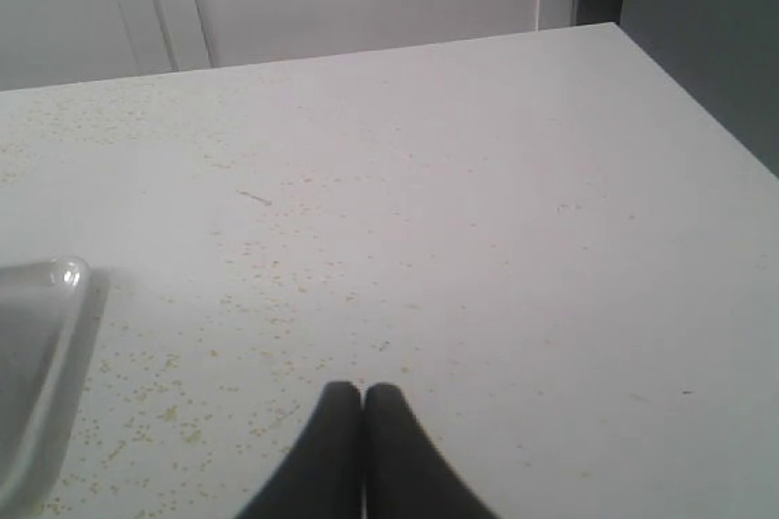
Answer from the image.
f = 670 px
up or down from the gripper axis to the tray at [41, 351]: Down.
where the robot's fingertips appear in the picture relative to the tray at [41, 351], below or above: Below.
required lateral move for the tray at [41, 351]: Left.
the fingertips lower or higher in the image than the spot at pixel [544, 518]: Higher.
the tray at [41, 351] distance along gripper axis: 24.6 cm.
